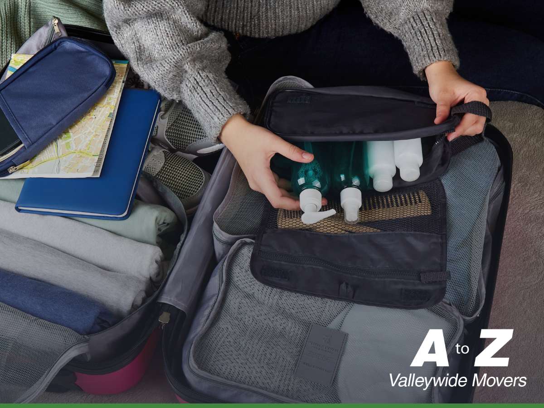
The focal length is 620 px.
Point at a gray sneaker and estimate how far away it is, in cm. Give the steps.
Location: (182, 131)
Endpoints: (159, 113), (208, 154)
Span in the image = √((208 - 159)² + (154 - 113)²) = 64 px
Physical span ≈ 9.9 cm
Depth = focal length × physical span / span in the image = 620 × 9.9 / 64 = 95.9 cm
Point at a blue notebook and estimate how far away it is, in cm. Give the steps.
Location: (113, 170)
Endpoints: (55, 215), (160, 98)
Span in the image = √((160 - 55)² + (215 - 98)²) = 157 px
Physical span ≈ 21.6 cm
Depth = focal length × physical span / span in the image = 620 × 21.6 / 157 = 85.3 cm
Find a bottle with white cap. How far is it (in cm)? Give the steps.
Location: (350, 177)
Endpoints: (347, 142), (352, 223)
Span in the image = √((352 - 347)² + (223 - 142)²) = 81 px
Physical span ≈ 10.6 cm
Depth = focal length × physical span / span in the image = 620 × 10.6 / 81 = 81.1 cm
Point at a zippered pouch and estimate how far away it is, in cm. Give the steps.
Location: (384, 218)
Endpoints: (357, 302), (370, 88)
Span in the image = √((370 - 357)² + (302 - 88)²) = 214 px
Physical span ≈ 27.5 cm
Depth = focal length × physical span / span in the image = 620 × 27.5 / 214 = 79.7 cm
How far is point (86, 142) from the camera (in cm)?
87.4
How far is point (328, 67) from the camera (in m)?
0.964
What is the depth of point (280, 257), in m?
0.807
